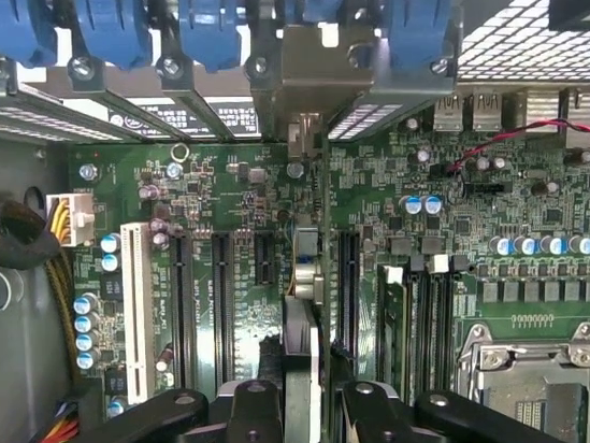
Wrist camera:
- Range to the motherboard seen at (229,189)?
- 20.6 centimetres
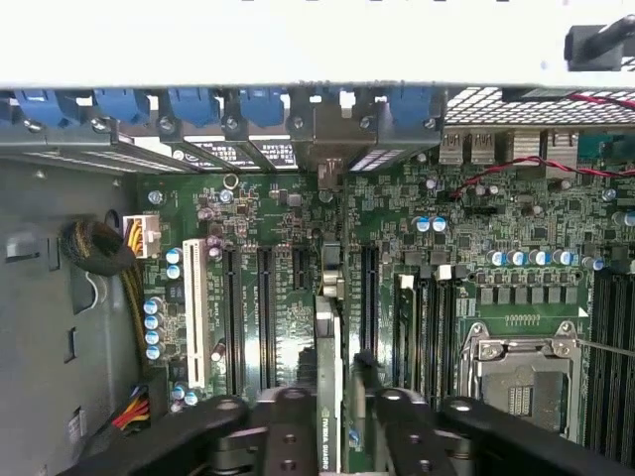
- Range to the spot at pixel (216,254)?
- 22.3 centimetres
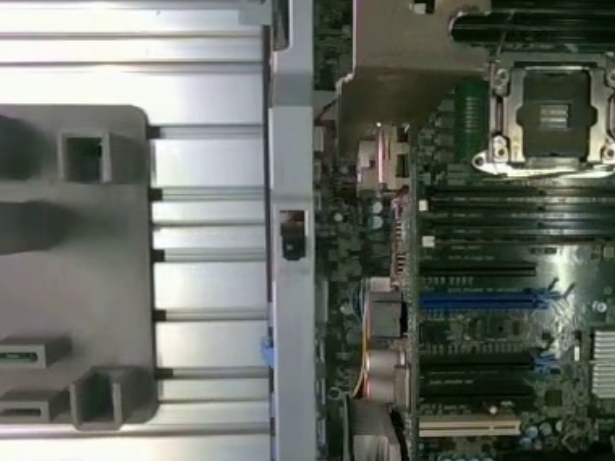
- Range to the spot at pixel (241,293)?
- 42.8 centimetres
